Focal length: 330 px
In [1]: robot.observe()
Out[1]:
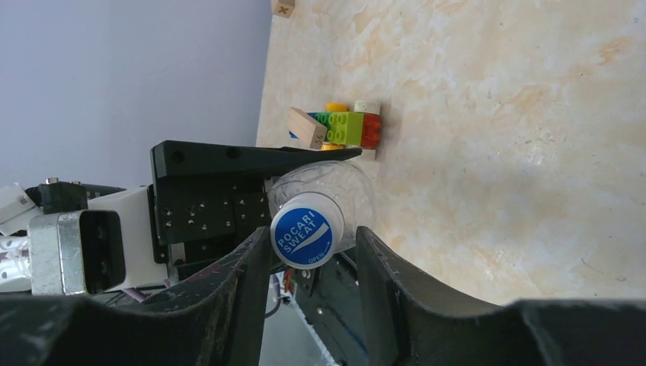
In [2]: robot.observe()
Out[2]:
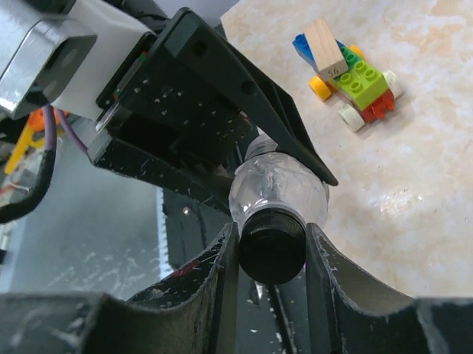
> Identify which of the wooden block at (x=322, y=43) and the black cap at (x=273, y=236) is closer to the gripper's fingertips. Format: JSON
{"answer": "black cap"}
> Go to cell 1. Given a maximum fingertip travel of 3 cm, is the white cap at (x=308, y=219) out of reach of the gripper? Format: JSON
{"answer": false}
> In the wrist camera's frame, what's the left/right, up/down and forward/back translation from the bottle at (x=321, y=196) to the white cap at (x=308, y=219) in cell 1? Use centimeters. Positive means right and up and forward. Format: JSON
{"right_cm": -0.6, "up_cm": -0.9, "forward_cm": -1.4}
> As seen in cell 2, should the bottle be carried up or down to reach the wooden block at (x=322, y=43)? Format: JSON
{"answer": "up"}
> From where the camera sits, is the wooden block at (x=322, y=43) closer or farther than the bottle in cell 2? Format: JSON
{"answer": "farther"}
